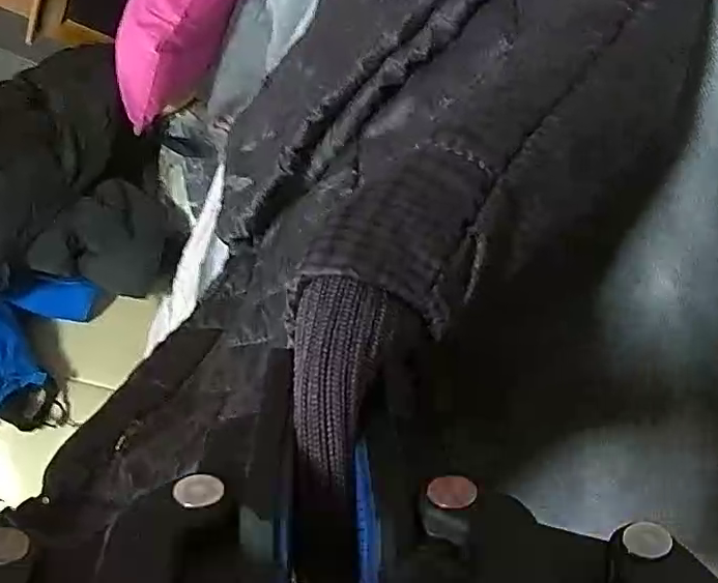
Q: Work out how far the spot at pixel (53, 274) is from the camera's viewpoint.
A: Approximately 873 mm
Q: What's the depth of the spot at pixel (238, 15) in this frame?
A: Approximately 795 mm
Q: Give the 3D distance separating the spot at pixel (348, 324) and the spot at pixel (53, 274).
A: Approximately 887 mm
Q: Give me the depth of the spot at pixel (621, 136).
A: Approximately 171 mm
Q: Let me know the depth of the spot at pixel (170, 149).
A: Approximately 934 mm
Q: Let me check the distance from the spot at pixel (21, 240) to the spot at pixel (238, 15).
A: Approximately 452 mm
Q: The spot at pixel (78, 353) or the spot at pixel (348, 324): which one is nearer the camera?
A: The spot at pixel (348, 324)
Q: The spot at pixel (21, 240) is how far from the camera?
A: Approximately 833 mm
